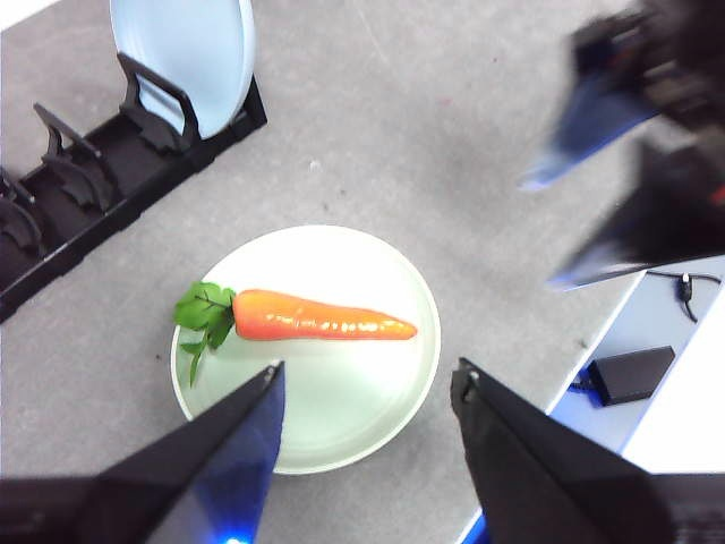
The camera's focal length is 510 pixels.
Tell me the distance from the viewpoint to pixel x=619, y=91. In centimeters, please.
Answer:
23.1 cm.
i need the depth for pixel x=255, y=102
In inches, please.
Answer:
20.6 in.
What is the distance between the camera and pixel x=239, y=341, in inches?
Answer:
16.3 in.
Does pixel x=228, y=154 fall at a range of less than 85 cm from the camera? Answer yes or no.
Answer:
Yes.
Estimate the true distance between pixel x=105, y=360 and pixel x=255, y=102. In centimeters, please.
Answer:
28.3 cm.
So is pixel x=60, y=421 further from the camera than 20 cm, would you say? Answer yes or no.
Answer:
Yes.
